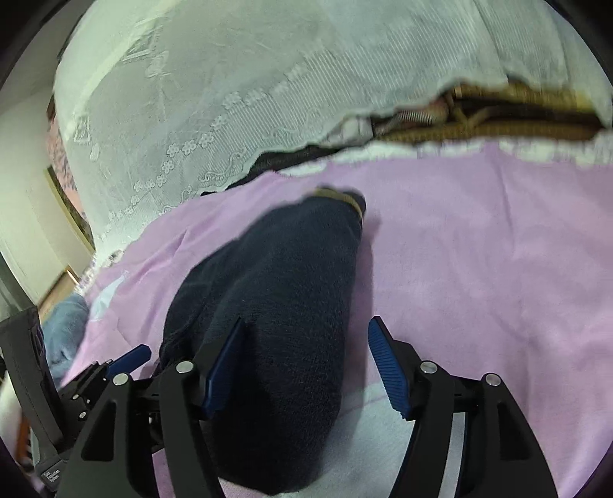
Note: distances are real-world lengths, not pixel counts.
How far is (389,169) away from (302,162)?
0.900 ft

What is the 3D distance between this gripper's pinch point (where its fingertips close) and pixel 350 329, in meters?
0.04

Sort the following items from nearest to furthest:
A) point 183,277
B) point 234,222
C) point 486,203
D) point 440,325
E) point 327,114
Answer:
point 440,325, point 486,203, point 183,277, point 234,222, point 327,114

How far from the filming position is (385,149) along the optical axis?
1.066 ft

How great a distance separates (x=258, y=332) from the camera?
0.374ft

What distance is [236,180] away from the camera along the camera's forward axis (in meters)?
0.57

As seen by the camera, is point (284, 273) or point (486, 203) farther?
point (486, 203)

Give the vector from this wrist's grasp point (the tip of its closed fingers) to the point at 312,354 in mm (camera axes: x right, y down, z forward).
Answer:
(0, 10, -21)

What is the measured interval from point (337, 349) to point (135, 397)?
0.10 meters

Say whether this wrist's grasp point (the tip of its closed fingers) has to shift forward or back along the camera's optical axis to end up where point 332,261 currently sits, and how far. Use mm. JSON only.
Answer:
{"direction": "forward", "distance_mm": 28}

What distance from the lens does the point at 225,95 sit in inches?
16.35

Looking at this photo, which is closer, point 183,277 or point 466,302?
point 466,302

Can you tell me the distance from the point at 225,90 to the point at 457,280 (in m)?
0.56

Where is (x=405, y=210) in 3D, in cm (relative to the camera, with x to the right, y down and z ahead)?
(9.4, -4.8, 21.4)

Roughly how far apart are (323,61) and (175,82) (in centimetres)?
37.0

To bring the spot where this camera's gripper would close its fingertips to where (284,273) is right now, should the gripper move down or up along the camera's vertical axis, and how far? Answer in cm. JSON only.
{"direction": "up", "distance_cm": 2.8}

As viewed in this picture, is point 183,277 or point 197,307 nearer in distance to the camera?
point 197,307

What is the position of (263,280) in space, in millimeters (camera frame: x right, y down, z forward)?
(-28, 13, 142)

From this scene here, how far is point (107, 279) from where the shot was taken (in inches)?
18.21

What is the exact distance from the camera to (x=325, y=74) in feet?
1.12

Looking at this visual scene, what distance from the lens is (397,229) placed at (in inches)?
8.06

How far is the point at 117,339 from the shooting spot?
9.34 inches

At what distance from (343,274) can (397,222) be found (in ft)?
0.31

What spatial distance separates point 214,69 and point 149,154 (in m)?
0.33

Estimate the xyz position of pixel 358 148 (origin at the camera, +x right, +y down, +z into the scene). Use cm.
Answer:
(9.9, -22.3, 43.3)

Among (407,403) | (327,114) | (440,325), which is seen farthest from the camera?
(327,114)

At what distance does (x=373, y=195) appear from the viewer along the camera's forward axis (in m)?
0.25
